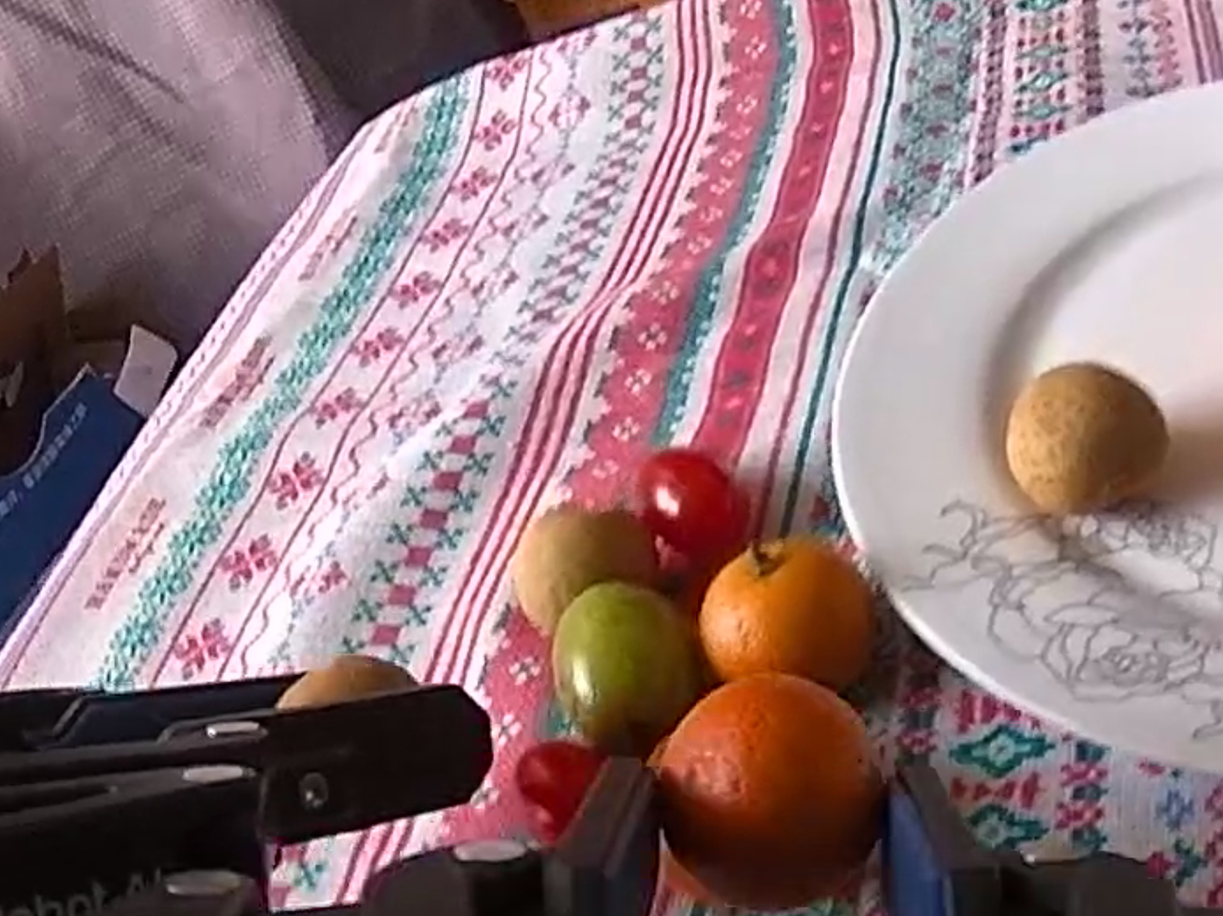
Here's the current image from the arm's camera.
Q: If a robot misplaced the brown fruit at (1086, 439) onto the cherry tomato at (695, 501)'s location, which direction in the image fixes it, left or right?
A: Right
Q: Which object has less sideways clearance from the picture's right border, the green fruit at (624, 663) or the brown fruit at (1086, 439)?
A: The brown fruit
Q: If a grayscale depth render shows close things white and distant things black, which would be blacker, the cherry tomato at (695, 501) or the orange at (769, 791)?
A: The cherry tomato
